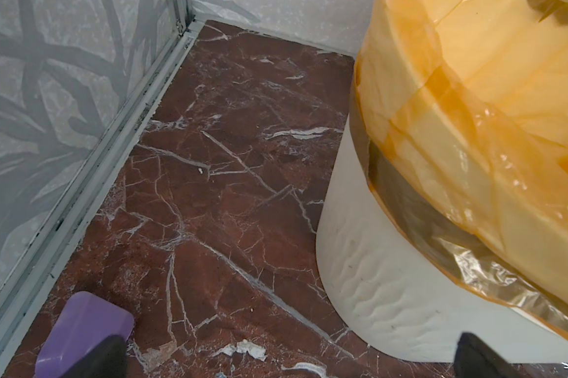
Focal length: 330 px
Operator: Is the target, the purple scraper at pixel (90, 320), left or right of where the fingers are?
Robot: That's left.
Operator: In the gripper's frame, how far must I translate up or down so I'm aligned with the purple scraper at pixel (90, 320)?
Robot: Move the gripper 18.0 centimeters down.
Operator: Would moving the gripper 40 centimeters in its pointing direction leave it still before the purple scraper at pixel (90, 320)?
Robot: no
